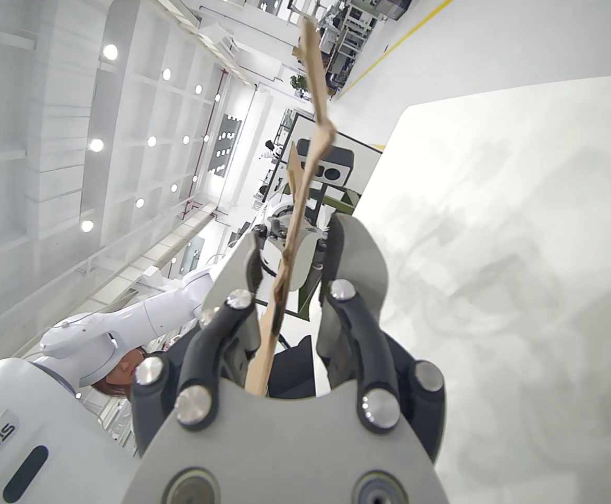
<question>am i right that the surface at x=524, y=238 is further from camera than the surface at x=210, y=119
Reply YES or NO.</question>
<answer>NO</answer>
<question>Camera-wise, the surface at x=306, y=263 or the surface at x=435, y=122, which is closer?</question>
<answer>the surface at x=306, y=263</answer>
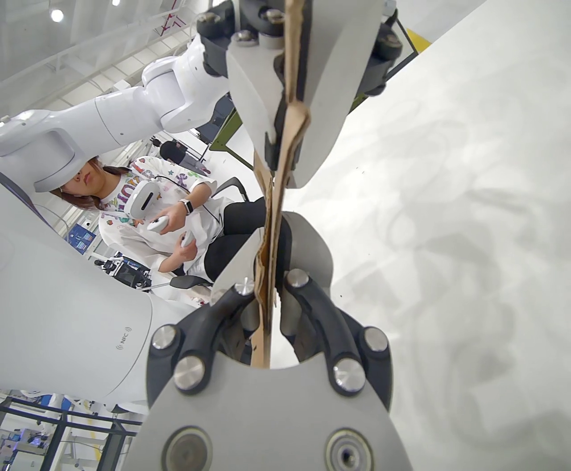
<question>am i right that the surface at x=253, y=68 is further from camera than the white tabletop near x=447, y=179
Reply YES or NO.</question>
<answer>NO</answer>
<question>Camera-wise, the surface at x=432, y=254 or the surface at x=386, y=151, which is closer?</question>
<answer>the surface at x=432, y=254</answer>
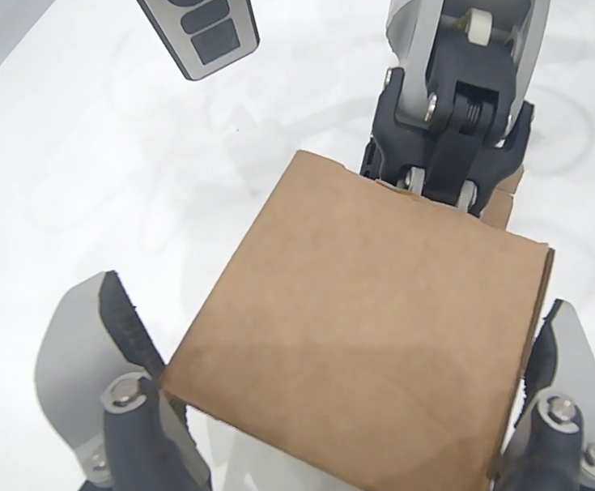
<question>am i right that the surface at x=558, y=483 is further from camera than the carton near x=359, y=343
Reply YES or NO.</question>
<answer>NO</answer>
<question>Camera-wise, the surface at x=278, y=235 or the surface at x=53, y=205, which is closer?</question>
<answer>the surface at x=278, y=235</answer>
